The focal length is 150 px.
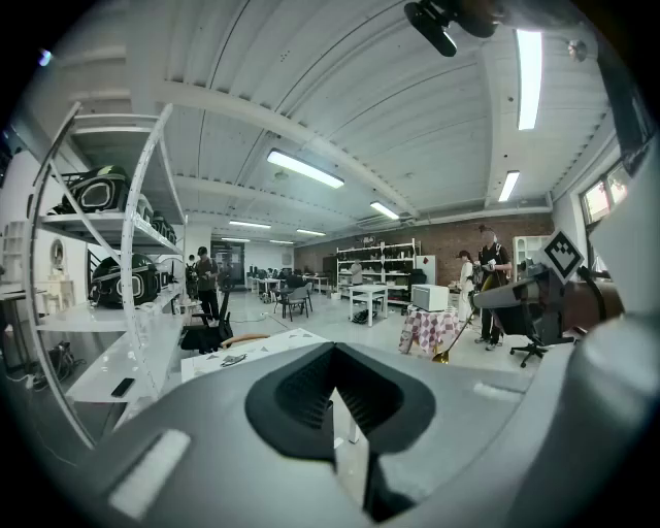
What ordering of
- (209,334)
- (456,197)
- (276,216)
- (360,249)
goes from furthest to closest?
1. (360,249)
2. (276,216)
3. (456,197)
4. (209,334)

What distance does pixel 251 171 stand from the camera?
228.1 centimetres

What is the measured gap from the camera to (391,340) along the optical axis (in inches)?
90.57

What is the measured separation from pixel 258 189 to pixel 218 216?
208.5cm

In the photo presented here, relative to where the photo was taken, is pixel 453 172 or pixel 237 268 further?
pixel 237 268

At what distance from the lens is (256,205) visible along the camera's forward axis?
369.6 centimetres

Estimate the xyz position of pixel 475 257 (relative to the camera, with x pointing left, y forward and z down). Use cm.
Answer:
(-378.8, 321.9, -20.2)

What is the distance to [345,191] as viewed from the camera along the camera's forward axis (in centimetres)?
318.1

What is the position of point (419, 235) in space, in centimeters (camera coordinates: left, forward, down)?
(-263.7, 427.8, -88.3)

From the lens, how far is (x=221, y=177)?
230.1 cm

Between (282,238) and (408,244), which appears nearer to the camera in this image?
(408,244)

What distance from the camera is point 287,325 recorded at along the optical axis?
3.007 meters

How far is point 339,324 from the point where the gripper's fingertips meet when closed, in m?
3.219

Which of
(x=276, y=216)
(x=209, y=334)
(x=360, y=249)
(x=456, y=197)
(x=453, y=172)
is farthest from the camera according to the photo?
(x=360, y=249)

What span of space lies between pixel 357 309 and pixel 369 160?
3.425m

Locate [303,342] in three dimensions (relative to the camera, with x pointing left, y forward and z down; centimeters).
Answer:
(16.9, 88.8, 47.8)

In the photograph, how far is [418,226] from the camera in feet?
14.115

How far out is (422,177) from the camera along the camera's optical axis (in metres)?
2.439

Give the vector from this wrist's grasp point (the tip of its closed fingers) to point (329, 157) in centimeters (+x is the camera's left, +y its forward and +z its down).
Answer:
(3.3, 171.5, -148.4)

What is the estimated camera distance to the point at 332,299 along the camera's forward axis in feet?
17.523

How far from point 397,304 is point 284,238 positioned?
448.6 cm

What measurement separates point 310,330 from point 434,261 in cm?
336.7

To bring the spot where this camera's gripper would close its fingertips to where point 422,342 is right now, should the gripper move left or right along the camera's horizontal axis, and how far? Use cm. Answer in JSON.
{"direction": "right", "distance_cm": 95.7}

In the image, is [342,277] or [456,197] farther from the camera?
[342,277]

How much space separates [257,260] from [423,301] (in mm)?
5330

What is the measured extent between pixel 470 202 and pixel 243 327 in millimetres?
6037

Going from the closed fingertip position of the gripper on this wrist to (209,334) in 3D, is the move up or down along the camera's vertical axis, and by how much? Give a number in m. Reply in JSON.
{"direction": "down", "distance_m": 0.658}
